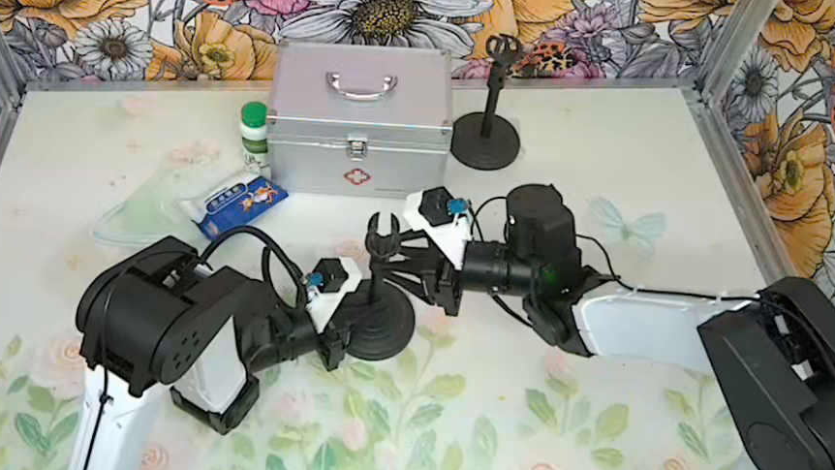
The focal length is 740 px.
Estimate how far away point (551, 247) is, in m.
0.726
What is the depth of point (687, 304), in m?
0.577
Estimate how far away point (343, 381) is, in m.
0.913
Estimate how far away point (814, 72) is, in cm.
102.1
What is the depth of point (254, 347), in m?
0.811
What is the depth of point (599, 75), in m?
1.280
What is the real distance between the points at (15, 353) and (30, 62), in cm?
52.0
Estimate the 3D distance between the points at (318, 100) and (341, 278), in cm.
28.4
